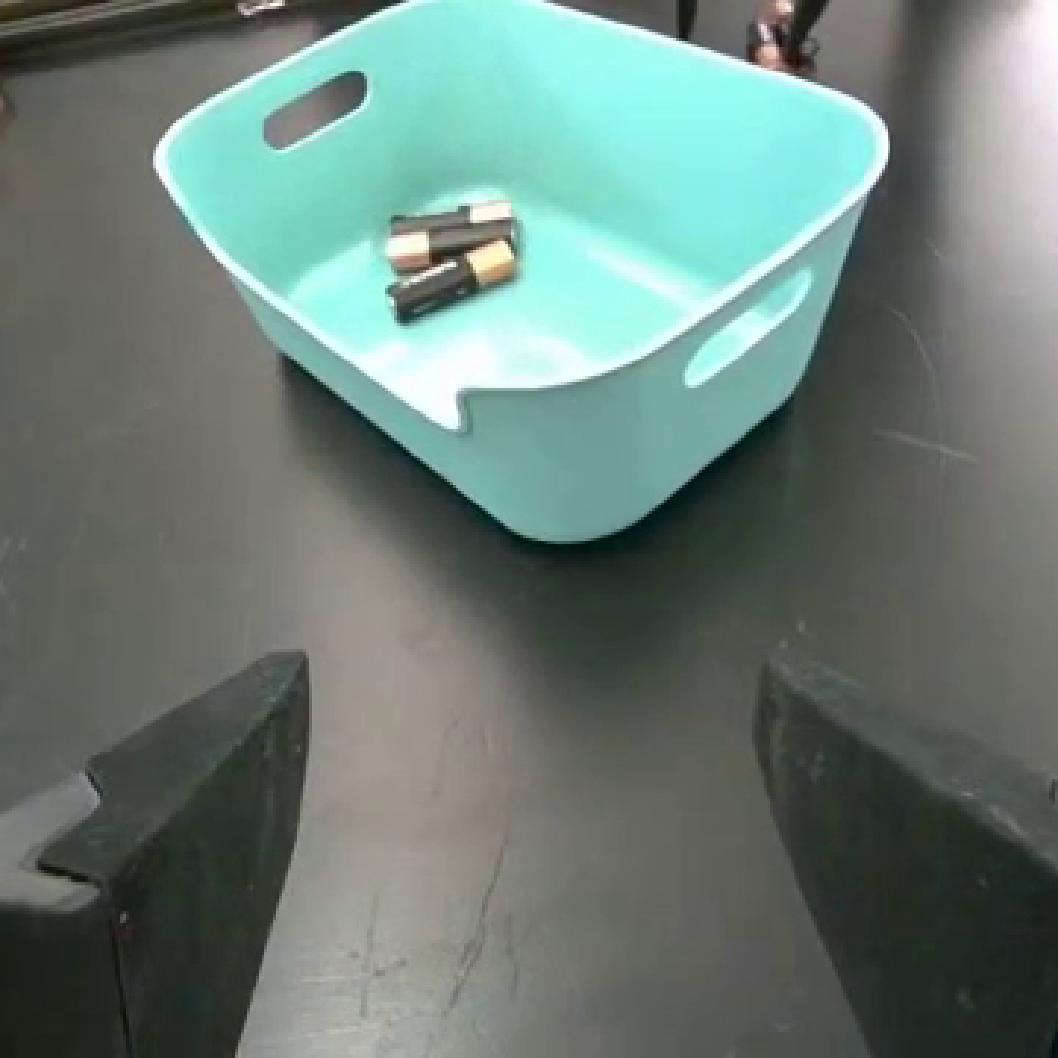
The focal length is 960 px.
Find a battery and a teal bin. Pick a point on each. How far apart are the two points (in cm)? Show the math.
Battery: pixel (477, 268), depth ~ 39.7 cm
Teal bin: pixel (680, 163), depth ~ 36.0 cm
Offset across the image ~ 8.2 cm
Depth offset = 39.7 - 36.0 = 3.7 cm
Distance = sqrt(offset across the image**2 + depth offset**2) = sqrt(8.2**2 + 3.7**2) = 9.0 cm
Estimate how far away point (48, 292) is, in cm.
46.2
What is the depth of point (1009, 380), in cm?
33.0
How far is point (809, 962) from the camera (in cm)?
21.9
